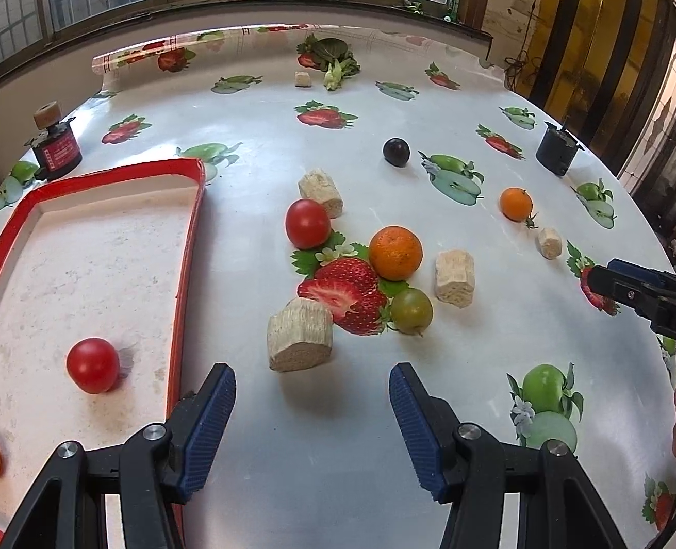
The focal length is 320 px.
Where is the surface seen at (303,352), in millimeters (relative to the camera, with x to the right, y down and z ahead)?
(-17, 38, 154)

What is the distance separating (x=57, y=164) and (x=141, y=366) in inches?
11.72

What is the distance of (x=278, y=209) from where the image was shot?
248 millimetres

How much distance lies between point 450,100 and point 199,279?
51.9cm

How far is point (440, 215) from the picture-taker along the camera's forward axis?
0.883ft

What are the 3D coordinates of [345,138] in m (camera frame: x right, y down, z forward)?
(0.010, -0.151, 0.331)

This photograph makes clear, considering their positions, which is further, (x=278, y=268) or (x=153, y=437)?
(x=278, y=268)

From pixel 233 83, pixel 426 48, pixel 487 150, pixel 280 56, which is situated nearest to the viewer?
pixel 487 150

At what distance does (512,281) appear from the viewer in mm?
235

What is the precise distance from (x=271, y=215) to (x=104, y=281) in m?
0.138

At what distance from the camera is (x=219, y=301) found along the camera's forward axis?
190 mm

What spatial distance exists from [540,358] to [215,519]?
0.231 meters

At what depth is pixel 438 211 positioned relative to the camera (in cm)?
27.2

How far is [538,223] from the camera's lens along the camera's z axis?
292 millimetres

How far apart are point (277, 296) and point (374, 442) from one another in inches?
4.18

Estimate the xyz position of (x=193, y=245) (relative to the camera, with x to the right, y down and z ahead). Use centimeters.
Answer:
(-10.1, -2.2, 20.7)

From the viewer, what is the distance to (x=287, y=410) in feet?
0.509

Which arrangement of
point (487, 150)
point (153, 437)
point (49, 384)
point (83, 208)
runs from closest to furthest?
1. point (153, 437)
2. point (49, 384)
3. point (83, 208)
4. point (487, 150)

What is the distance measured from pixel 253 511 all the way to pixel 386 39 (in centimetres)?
70.6

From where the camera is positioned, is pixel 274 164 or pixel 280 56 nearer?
pixel 274 164

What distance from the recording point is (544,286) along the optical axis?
237 millimetres

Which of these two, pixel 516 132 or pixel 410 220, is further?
pixel 516 132

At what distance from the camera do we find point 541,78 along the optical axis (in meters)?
1.037
